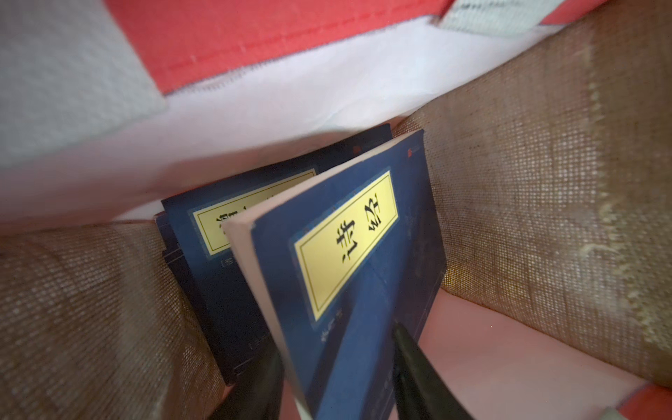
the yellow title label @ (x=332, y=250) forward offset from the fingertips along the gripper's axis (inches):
0.7
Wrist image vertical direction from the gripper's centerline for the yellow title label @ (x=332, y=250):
up
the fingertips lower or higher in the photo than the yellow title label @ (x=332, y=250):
lower
